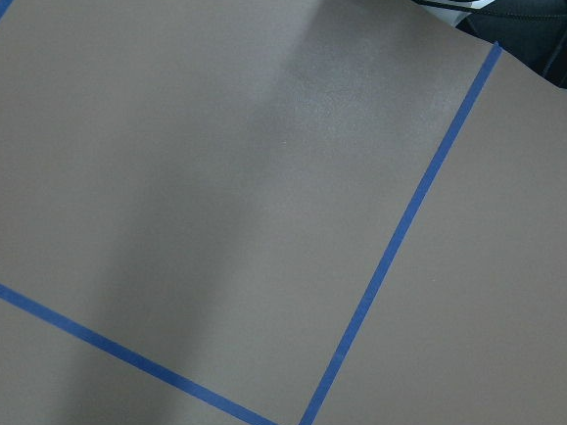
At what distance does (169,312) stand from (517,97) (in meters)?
0.375

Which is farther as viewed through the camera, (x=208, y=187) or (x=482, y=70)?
(x=482, y=70)

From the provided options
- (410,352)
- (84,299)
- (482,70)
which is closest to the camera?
(84,299)

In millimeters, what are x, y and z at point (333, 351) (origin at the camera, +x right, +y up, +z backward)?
(43, -120, -392)

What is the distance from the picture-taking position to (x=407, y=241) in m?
0.405

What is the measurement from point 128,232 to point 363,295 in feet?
0.686

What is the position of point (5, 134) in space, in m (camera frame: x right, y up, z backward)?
(-0.232, 0.065, -0.377)

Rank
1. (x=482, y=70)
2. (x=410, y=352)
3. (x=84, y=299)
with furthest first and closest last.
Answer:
1. (x=482, y=70)
2. (x=410, y=352)
3. (x=84, y=299)

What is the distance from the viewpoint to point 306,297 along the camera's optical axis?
39.2 centimetres

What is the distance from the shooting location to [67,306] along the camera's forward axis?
37.2 cm

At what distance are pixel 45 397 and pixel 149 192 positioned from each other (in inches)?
7.26

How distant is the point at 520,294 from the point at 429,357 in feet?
0.341

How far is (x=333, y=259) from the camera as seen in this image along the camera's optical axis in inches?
15.64

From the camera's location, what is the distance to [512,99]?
0.425 metres

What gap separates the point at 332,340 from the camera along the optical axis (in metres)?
0.392

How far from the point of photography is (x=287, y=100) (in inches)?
15.89

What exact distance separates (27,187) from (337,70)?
0.936 ft

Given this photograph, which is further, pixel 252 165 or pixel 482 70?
pixel 482 70

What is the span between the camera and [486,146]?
41.9 centimetres

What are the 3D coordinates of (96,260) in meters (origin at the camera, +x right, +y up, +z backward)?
(-0.156, -0.040, -0.377)

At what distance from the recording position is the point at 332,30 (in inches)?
16.24

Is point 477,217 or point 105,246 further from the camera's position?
point 477,217

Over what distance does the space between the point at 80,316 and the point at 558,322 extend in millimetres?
422
